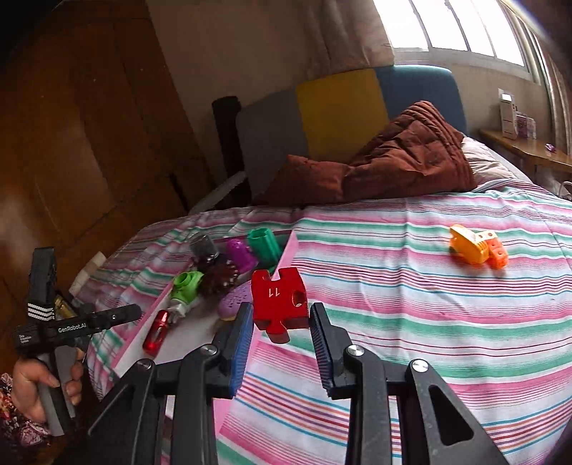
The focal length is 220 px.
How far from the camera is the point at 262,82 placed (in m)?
1.014

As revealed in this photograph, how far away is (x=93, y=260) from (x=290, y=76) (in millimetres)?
1388

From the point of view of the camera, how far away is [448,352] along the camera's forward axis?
5.73 inches

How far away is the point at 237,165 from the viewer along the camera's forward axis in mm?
1206

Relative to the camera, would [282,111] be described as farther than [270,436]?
Yes

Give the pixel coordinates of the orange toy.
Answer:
(477, 247)

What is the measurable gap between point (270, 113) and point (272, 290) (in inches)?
41.59

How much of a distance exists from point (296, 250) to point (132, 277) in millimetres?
470

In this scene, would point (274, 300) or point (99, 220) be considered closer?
point (274, 300)

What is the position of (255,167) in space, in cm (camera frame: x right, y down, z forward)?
(-13.3, -43.2, 109.3)

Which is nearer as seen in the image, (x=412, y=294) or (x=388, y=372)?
(x=388, y=372)

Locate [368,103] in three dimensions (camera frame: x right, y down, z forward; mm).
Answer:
(365, -608, 714)

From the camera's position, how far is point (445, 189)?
348 millimetres

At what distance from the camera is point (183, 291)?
0.292m

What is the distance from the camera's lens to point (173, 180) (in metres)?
1.241

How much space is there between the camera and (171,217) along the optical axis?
1.250m

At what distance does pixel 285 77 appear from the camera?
957 mm

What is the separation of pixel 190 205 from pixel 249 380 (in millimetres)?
1384
